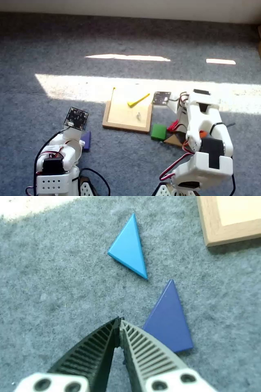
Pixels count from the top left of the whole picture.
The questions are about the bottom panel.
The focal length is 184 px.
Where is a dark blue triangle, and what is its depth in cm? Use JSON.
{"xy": [167, 318], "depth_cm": 12.0}
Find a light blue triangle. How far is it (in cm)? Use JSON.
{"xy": [128, 246], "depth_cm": 12.8}
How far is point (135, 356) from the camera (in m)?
0.087
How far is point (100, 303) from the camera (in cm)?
13.9
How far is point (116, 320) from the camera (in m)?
0.122
